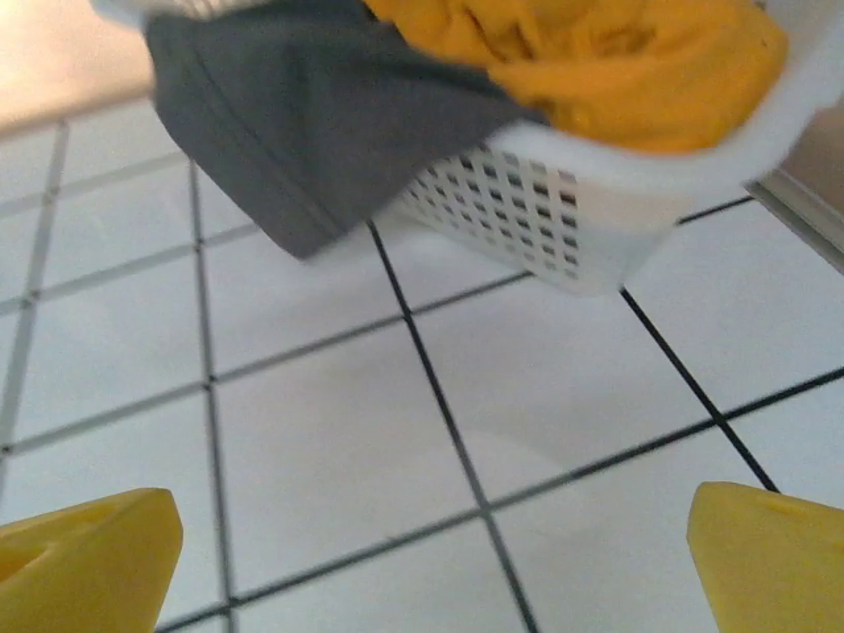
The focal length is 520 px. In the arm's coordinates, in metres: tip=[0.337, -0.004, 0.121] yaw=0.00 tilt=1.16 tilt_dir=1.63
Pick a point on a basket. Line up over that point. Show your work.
Basket: pixel (554, 211)
Where the gripper would land: (478, 622)
Error right in the picture ≈ 0.042 m
Error up in the picture ≈ 0.118 m
Picture right, in the arm's axes = (cos(yaw), sin(yaw)) = (cos(0.00), sin(0.00)) = (1.000, 0.000)
Picture up, in the arm's axes = (-sin(yaw), cos(yaw)) = (0.000, 1.000)
Move = error right × picture right + error up × picture up = 0.042 × (1.000, 0.000) + 0.118 × (0.000, 1.000) = (0.042, 0.118) m
Target = tip + move = (0.337, -0.004) + (0.042, 0.118) = (0.379, 0.114) m
Length of the move = √(0.042² + 0.118²) = 0.125 m
Lined up before moving (within 0.02 m)? 0.125 ≥ 0.02, so no
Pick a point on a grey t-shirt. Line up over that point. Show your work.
Grey t-shirt: pixel (290, 119)
Where the gripper would land: (478, 622)
Error right in the picture ≈ -0.042 m
Error up in the picture ≈ 0.124 m
Picture right, in the arm's axes = (cos(yaw), sin(yaw)) = (cos(0.00), sin(0.00)) = (1.000, 0.000)
Picture up, in the arm's axes = (-sin(yaw), cos(yaw)) = (0.000, 1.000)
Move = error right × picture right + error up × picture up = -0.042 × (1.000, 0.000) + 0.124 × (0.000, 1.000) = (-0.042, 0.124) m
Target = tip + move = (0.337, -0.004) + (-0.042, 0.124) = (0.295, 0.120) m
Length of the move = √((-0.042)² + 0.124²) = 0.131 m
Lined up before moving (within 0.02 m)? 0.131 ≥ 0.02, so no
